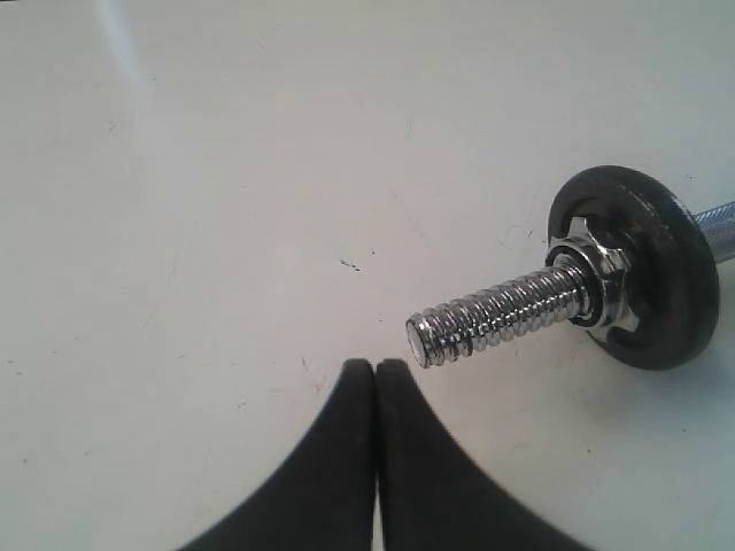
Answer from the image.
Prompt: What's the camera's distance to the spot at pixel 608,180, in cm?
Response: About 23.6 cm.

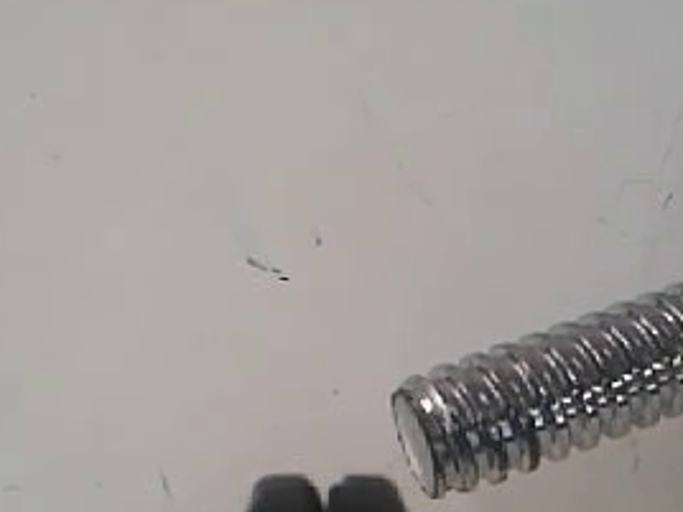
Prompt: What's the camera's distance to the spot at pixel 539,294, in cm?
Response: About 31.2 cm.

